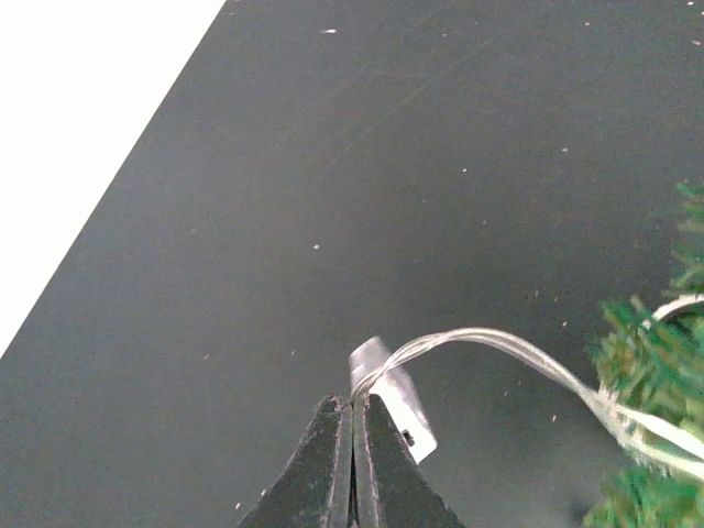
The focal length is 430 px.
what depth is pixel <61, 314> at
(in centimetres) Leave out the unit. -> 38.6
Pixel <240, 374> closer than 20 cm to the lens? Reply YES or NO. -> NO
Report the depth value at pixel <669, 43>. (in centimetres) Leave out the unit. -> 34.1
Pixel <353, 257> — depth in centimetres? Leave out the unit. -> 34.1
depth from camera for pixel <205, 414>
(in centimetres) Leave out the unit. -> 32.7
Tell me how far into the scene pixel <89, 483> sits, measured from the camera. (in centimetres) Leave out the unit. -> 32.9
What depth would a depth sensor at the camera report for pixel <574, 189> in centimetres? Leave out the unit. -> 32.1
